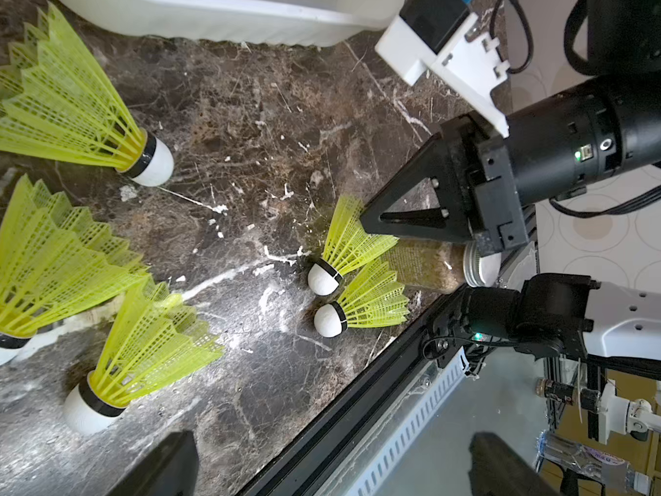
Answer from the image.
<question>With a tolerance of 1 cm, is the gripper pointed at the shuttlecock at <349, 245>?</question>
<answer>No.</answer>
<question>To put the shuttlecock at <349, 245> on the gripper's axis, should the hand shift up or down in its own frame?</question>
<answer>Down.</answer>
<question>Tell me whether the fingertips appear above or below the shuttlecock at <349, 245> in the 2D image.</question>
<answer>Below.</answer>
